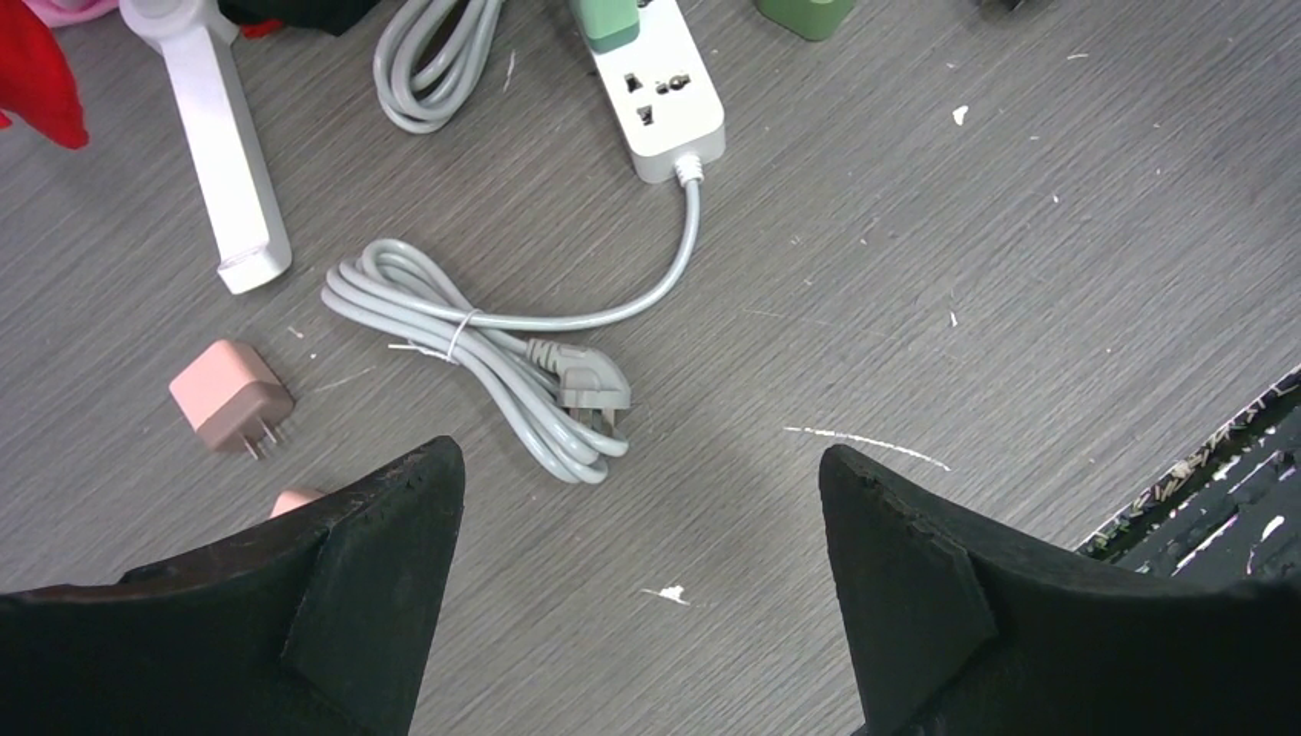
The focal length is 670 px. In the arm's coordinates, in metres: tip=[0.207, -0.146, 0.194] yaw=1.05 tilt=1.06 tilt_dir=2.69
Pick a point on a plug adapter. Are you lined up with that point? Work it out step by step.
Plug adapter: pixel (666, 103)
Spot straight below the gripper: (689, 475)
Error right in the image ≈ -0.006 m
Error up in the image ≈ 0.176 m
Image right, in the arm's axes = (cos(yaw), sin(yaw)) = (cos(1.05), sin(1.05)) = (0.498, 0.867)
Image up, in the arm's axes = (-sin(yaw), cos(yaw)) = (-0.867, 0.498)
Move = error right × image right + error up × image up = -0.006 × (0.498, 0.867) + 0.176 × (-0.867, 0.498) = (-0.156, 0.082) m
Goal = tip + move = (0.207, -0.146) + (-0.156, 0.082) = (0.051, -0.064) m
Length of the move = √((-0.156)² + 0.082²) = 0.176 m
Lined up (within 0.02 m)? 0.176 ≥ 0.02, so no
